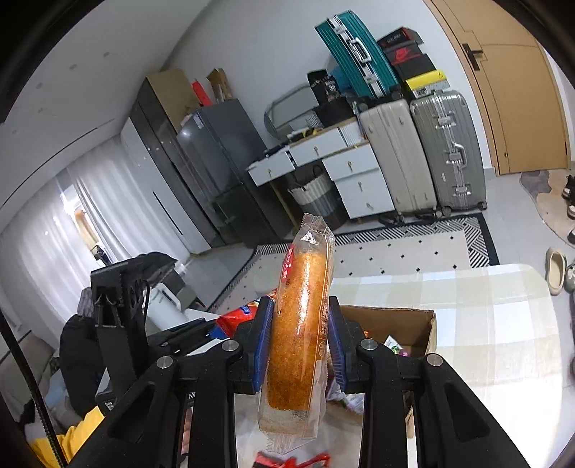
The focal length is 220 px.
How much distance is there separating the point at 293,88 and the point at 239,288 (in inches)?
86.88

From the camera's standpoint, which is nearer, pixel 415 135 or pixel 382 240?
pixel 415 135

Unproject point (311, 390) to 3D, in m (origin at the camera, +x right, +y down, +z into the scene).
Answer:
(0.007, 0.067, 0.091)

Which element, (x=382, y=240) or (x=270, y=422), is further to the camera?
(x=382, y=240)

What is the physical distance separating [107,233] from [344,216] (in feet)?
11.996

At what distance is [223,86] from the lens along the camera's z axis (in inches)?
81.27

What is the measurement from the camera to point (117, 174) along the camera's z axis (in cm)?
275.4

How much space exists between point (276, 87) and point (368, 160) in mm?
1413

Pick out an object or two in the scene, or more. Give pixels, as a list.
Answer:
- clear-wrapped bread loaf (298, 335)

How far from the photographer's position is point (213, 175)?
2388 millimetres

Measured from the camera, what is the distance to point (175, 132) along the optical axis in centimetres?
226.6

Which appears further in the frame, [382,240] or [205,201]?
[205,201]

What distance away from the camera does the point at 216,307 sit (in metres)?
2.028

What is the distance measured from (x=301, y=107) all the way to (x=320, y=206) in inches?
44.58

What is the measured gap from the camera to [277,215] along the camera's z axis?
8.246 feet

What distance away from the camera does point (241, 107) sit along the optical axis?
2.219 meters

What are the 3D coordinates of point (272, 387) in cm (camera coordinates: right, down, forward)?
(-1.2, 6.6, 9.1)

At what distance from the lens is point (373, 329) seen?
0.354 metres
